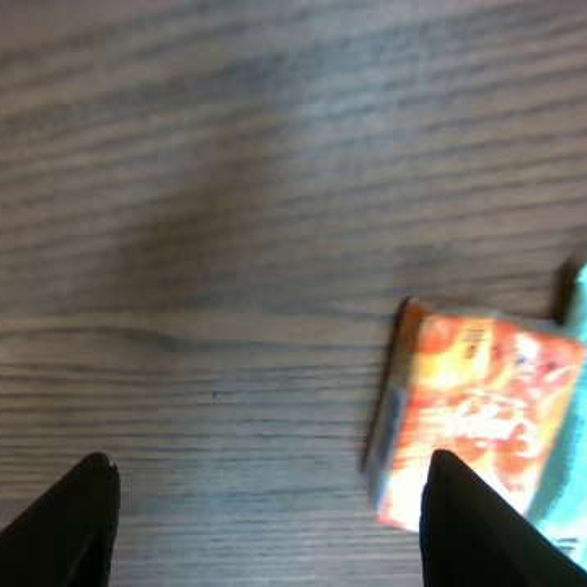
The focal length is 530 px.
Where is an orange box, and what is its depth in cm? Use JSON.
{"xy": [481, 406], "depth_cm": 16.5}
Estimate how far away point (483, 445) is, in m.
0.168
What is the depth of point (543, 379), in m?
0.163
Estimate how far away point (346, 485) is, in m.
0.201
